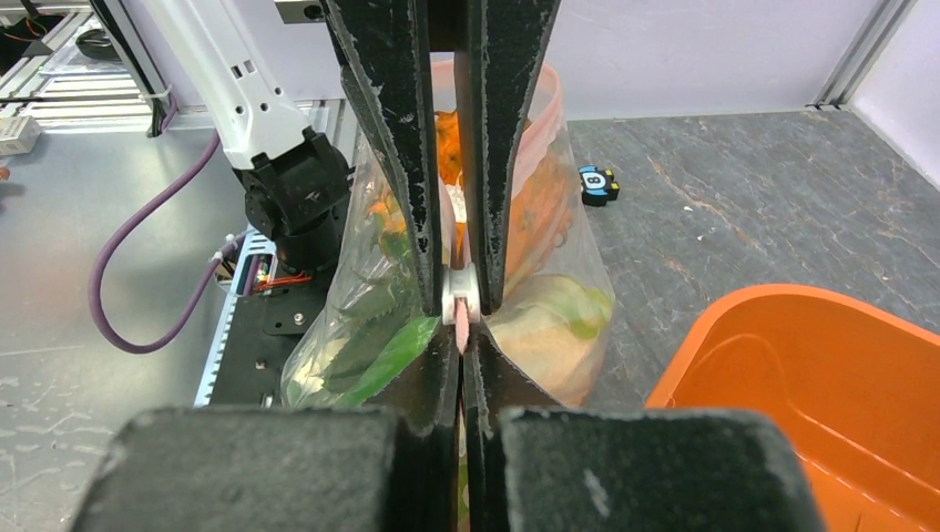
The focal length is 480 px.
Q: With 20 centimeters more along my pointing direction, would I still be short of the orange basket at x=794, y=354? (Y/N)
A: N.
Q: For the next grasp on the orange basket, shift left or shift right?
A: right
